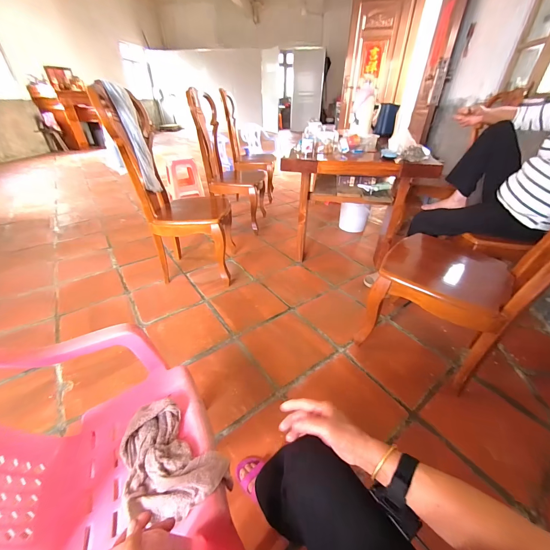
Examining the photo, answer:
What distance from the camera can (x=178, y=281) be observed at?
1.555m

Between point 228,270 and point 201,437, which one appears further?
point 228,270

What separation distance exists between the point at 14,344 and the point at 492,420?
6.304ft

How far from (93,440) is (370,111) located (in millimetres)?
2024

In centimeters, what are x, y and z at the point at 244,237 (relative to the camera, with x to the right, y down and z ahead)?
(-25.3, -30.6, 206.8)

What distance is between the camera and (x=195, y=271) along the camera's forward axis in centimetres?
162.1

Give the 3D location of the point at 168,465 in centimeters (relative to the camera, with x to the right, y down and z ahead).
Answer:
(-21.1, 37.5, 49.8)

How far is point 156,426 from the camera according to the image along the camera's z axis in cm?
56.3

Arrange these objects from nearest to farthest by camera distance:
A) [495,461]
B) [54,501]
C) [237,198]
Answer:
[54,501] → [495,461] → [237,198]

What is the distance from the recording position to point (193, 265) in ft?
5.636

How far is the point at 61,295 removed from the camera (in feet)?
4.815

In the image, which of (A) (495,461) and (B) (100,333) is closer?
(B) (100,333)

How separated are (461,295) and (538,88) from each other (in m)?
1.505

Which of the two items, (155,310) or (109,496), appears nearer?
(109,496)

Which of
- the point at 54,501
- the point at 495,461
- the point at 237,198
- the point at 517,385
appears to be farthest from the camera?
the point at 237,198

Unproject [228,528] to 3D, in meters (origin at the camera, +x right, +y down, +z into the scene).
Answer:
(-0.092, 0.501, 0.499)

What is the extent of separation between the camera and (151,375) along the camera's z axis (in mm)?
674

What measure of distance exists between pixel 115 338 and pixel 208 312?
0.745 metres

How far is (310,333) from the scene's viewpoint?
1183 mm

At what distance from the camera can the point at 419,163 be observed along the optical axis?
1.224m

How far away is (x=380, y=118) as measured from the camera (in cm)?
200.0

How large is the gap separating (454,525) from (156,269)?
5.569 feet

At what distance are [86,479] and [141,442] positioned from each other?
4.98 inches
